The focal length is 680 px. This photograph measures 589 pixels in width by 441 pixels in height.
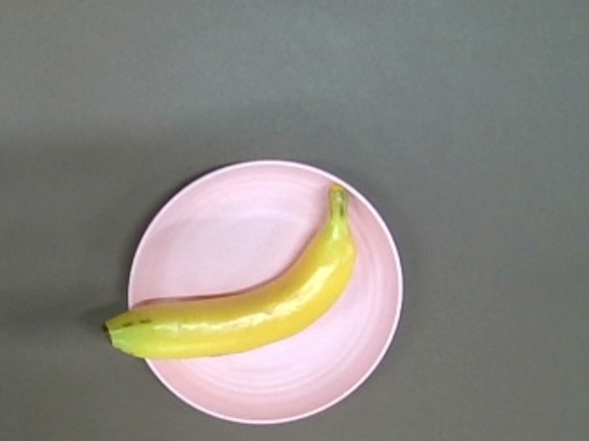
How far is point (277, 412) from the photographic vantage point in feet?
1.681

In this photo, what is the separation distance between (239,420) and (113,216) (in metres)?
0.182

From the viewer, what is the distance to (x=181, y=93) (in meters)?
0.483

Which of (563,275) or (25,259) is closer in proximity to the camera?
(25,259)

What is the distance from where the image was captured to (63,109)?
0.471 meters

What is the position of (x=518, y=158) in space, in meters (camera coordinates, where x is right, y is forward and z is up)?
(0.159, 0.526, 0.043)

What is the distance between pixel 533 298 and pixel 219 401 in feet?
0.830

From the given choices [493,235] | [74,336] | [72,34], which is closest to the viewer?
[72,34]

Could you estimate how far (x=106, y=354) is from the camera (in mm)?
503

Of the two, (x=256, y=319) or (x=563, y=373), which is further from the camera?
(x=563, y=373)

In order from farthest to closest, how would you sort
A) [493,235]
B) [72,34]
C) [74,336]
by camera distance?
[493,235], [74,336], [72,34]

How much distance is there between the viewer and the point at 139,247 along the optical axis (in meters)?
0.470

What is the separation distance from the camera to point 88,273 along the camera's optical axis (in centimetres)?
49.2

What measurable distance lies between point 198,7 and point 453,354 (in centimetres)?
32.0

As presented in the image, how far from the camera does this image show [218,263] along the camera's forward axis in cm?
49.7

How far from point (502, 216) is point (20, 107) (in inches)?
14.12

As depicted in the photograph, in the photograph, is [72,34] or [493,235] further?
[493,235]

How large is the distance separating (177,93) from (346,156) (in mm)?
128

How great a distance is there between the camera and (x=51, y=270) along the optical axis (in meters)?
0.487

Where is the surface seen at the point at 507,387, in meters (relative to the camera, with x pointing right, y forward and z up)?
(0.168, 0.556, -0.134)

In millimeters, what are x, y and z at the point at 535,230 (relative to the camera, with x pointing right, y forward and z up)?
(177, 537, -9)

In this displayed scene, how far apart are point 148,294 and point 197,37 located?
0.183 meters

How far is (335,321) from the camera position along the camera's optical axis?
1.689 feet
